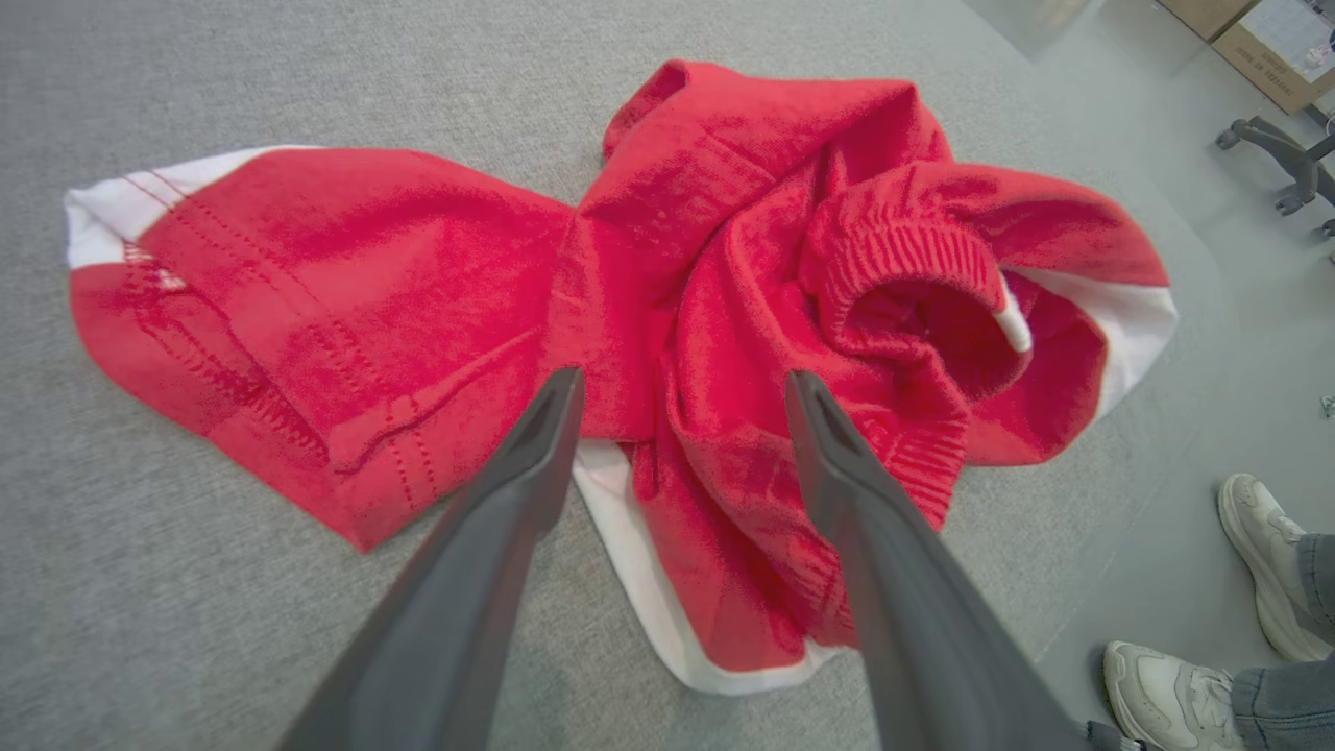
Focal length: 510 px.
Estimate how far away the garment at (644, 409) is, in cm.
13.2
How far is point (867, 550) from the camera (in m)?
0.069
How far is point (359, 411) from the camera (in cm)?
12.1
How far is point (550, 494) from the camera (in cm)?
8.3
